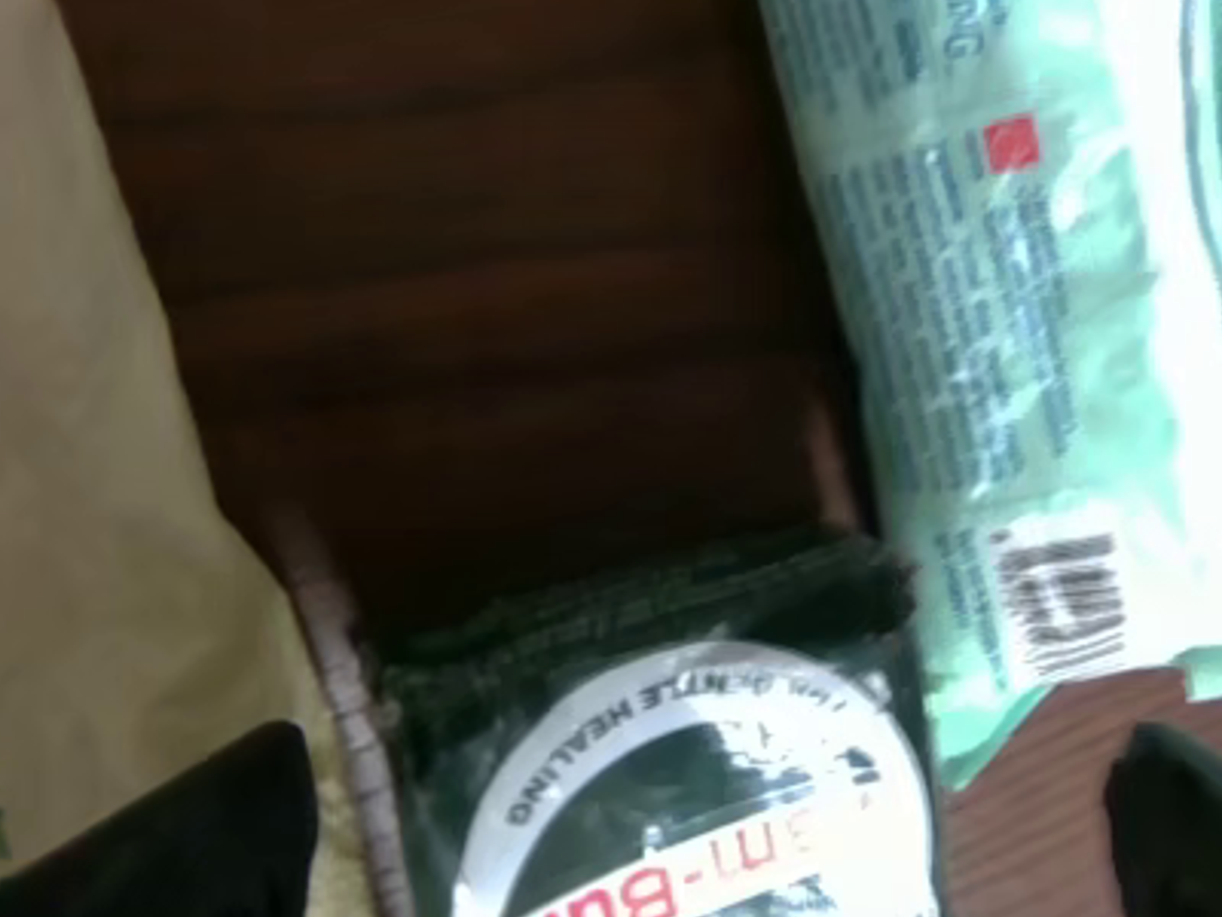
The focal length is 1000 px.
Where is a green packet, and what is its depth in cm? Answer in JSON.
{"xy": [658, 732], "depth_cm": 10.5}
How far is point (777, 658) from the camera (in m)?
0.11
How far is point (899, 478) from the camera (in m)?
0.12
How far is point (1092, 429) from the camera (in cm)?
11.0
